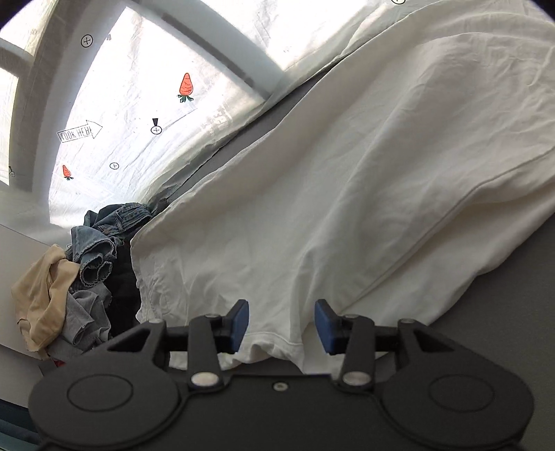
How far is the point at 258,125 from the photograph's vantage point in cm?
46.5

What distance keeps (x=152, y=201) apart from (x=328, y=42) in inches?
24.81

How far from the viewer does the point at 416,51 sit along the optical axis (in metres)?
0.253

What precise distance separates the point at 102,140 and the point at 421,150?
25.99 inches

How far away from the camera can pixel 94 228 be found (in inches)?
25.00

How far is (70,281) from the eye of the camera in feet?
1.522

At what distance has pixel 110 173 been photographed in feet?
1.965

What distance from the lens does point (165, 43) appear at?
0.316 metres

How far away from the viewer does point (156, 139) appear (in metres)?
0.530

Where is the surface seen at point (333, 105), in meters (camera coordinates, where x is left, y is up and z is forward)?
(-0.065, 0.175, 0.301)

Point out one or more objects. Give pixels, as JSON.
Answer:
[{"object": "white trousers", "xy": [347, 180]}]

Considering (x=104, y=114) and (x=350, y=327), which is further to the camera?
(x=104, y=114)

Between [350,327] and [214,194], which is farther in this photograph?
[214,194]

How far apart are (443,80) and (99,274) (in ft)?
2.423

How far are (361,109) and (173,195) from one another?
1.732ft

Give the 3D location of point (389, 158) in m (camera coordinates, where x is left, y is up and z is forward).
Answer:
(-0.089, 0.068, 0.197)

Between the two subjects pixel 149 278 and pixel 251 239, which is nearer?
pixel 251 239

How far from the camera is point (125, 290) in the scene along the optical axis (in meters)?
0.527
